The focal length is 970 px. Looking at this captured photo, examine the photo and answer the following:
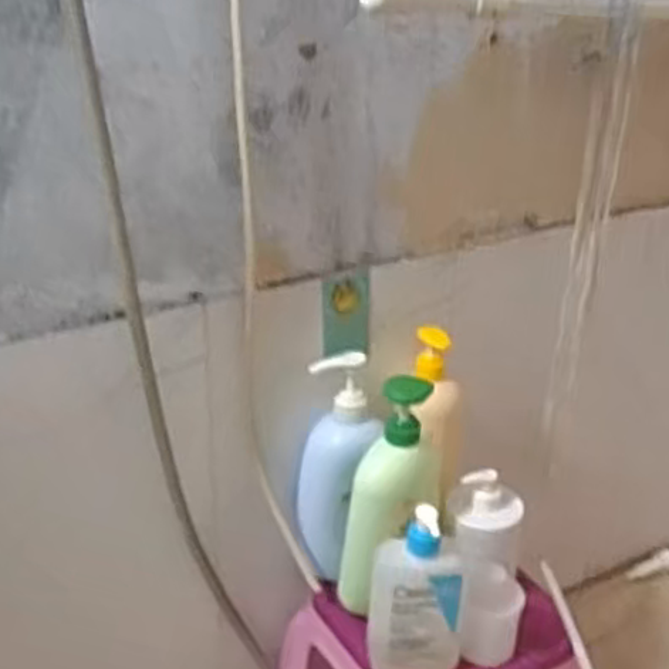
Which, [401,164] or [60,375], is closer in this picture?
[60,375]

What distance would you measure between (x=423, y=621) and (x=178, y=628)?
0.354 meters

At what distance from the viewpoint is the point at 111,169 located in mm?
807

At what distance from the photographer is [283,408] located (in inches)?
41.48

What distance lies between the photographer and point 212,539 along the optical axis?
1.064m

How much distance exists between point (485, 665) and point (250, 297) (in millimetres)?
451

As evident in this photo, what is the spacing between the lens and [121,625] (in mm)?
1111

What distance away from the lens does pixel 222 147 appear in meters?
0.896

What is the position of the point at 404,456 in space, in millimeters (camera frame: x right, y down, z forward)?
(71, 126, 985)

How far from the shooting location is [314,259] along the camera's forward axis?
39.76 inches

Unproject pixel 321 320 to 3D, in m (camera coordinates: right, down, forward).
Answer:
(-0.014, -0.015, 1.040)

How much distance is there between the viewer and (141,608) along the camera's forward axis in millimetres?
1117

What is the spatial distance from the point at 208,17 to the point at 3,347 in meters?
0.338

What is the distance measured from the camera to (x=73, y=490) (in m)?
0.988

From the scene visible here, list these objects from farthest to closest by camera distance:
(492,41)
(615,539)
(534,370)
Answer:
(615,539) → (534,370) → (492,41)

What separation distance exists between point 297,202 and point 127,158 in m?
0.186

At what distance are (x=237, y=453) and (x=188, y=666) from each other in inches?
13.08

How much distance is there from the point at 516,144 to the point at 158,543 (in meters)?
0.606

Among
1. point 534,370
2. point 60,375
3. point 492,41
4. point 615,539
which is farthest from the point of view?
point 615,539

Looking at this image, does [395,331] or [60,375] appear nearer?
[60,375]

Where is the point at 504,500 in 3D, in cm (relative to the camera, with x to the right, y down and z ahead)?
(18.9, 18.5, 106.2)

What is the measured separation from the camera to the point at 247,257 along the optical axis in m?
0.949
